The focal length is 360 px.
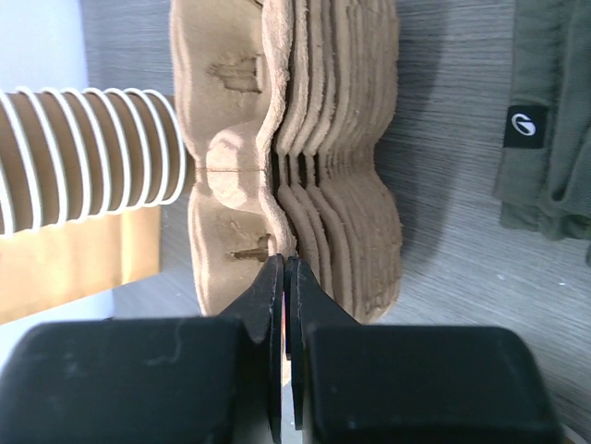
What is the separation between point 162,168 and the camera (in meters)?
0.250

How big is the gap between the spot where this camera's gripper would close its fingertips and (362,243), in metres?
0.046

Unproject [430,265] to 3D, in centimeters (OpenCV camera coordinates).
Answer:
(9.0, 3.0, 24.3)

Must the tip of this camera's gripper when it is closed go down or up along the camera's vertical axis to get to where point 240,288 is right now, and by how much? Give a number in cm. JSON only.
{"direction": "down", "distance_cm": 2.4}

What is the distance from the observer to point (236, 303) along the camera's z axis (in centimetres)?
9.3

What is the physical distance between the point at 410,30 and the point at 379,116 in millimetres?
73

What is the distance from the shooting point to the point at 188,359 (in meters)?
0.032

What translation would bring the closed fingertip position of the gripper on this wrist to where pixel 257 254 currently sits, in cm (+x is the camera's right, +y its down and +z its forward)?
(-2.2, 0.3, 7.7)

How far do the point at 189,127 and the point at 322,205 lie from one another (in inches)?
3.73

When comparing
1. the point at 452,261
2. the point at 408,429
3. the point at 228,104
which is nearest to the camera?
the point at 408,429

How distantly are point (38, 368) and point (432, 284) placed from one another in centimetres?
24.4

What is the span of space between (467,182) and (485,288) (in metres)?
0.066

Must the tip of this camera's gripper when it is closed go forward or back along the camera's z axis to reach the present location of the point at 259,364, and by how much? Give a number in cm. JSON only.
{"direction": "back", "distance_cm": 10.2}

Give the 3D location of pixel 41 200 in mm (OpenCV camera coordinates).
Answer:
(-144, -12, 202)

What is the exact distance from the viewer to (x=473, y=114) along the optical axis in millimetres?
205

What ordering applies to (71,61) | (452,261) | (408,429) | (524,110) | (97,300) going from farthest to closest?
(97,300)
(71,61)
(452,261)
(524,110)
(408,429)

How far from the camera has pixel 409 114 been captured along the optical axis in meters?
0.231

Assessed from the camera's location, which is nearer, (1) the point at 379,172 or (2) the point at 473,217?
(2) the point at 473,217

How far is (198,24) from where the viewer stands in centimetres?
19.1

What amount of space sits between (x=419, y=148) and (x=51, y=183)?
220mm

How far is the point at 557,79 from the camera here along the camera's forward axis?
0.457 ft

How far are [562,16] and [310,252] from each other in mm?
136

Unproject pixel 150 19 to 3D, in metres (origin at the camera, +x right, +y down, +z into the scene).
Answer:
(-0.169, -0.233, 0.415)

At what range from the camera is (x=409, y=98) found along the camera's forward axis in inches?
8.99

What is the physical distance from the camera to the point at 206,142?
0.207m

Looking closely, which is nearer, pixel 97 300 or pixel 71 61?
pixel 71 61

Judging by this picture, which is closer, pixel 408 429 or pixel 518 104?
pixel 408 429
